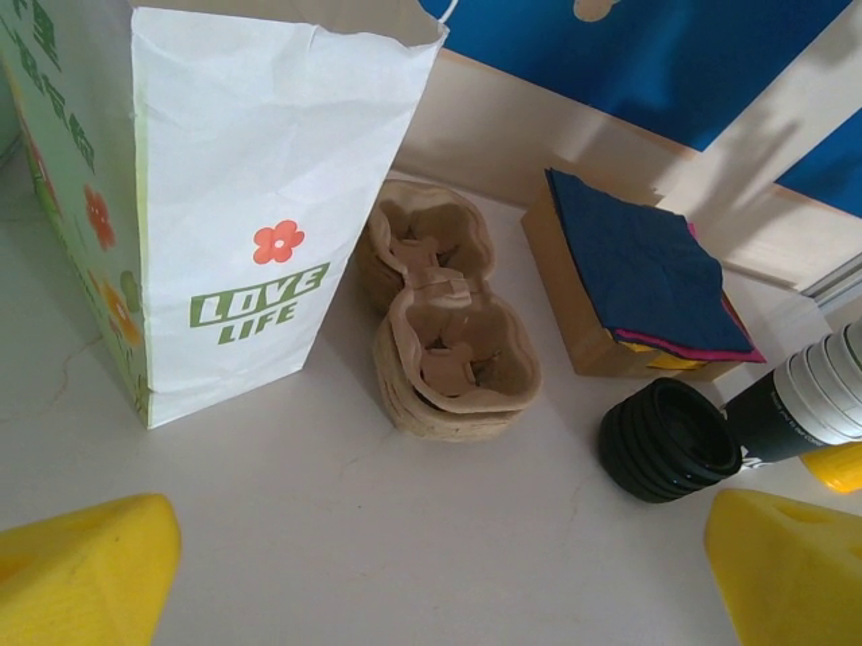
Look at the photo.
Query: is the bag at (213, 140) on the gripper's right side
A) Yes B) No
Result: B
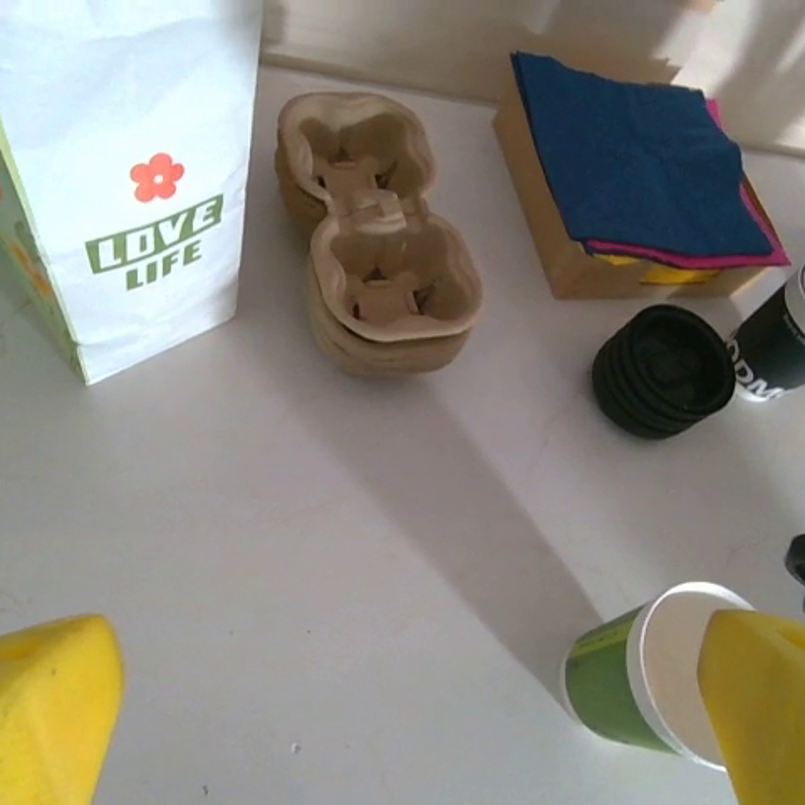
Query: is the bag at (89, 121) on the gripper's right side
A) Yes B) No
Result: B
